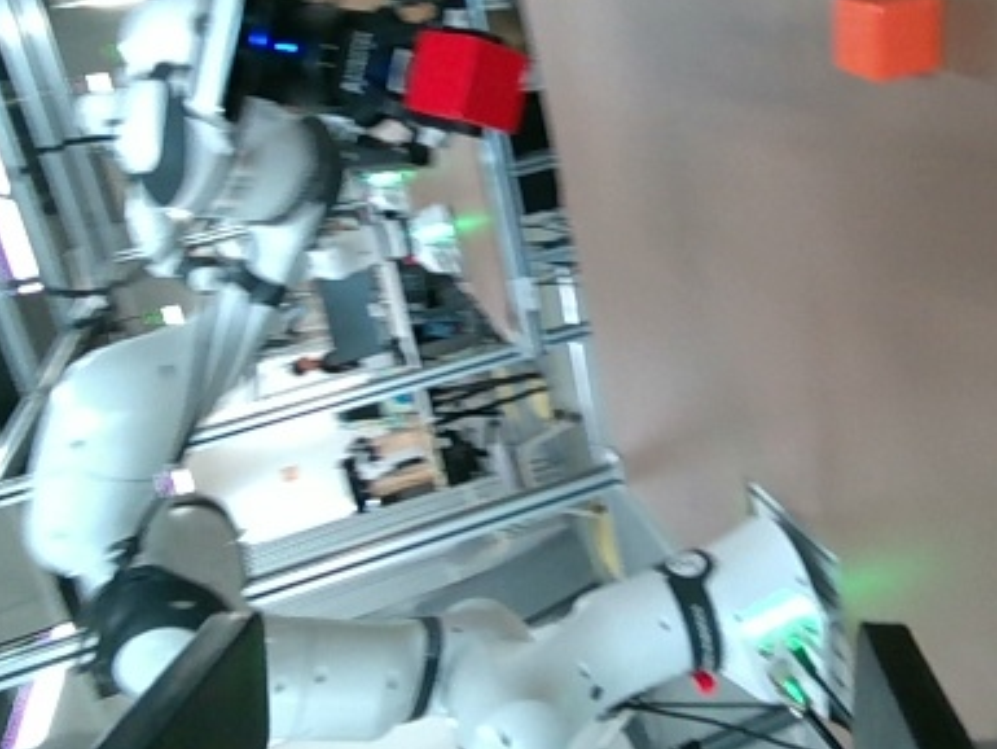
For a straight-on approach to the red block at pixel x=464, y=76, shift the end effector 73 mm left and 121 mm up.
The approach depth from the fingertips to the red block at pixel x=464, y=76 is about 367 mm.
